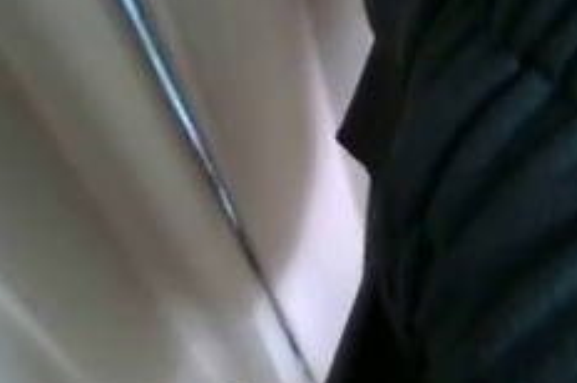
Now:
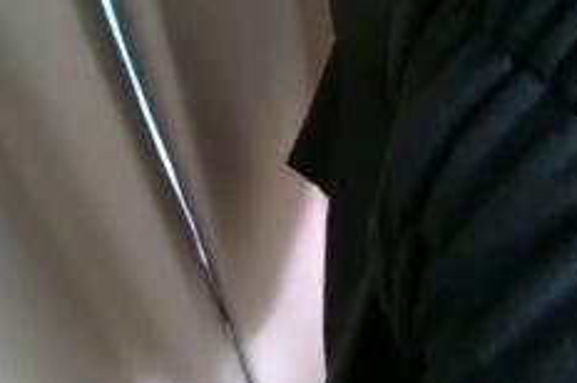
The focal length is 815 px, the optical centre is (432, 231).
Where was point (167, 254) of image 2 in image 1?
[200, 215]
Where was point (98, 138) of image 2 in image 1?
[126, 109]
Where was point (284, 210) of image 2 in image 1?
[301, 164]
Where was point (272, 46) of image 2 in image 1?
[271, 9]
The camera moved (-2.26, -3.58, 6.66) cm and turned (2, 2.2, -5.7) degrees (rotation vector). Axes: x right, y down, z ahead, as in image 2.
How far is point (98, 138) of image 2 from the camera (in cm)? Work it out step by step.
Same point in image 1: (126, 109)
Lens distortion: small
With the camera's turn undone = (126, 109) rotated by (-2, -2.2, 5.7) degrees = (104, 105)
Disparity in y = 105 - 138 = -33 px
Pixels from centre = 105 - 231 = -126 px
Depth = (focal length * move down - pixels from centre * move ahead) / disparity = (815 * (-3.58) - (-126) * 6.66) / (-33) = (-2917.7 - (-839.16)) / (-33) = -2078.54 / (-33) = 63.0 cm
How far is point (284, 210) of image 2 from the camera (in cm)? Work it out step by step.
Same point in image 1: (301, 164)
Lens distortion: small
With the camera's turn undone = (301, 164) rotated by (-2, -2.2, 5.7) degrees = (275, 178)
Disparity in y = 178 - 210 = -32 px
Pixels from centre = 178 - 231 = -53 px
Depth = (focal length * move down - pixels from centre * move ahead) / disparity = (815 * (-3.58) - (-53) * 6.66) / (-32) = (-2917.7 - (-352.98)) / (-32) = -2564.72 / (-32) = 80.1 cm
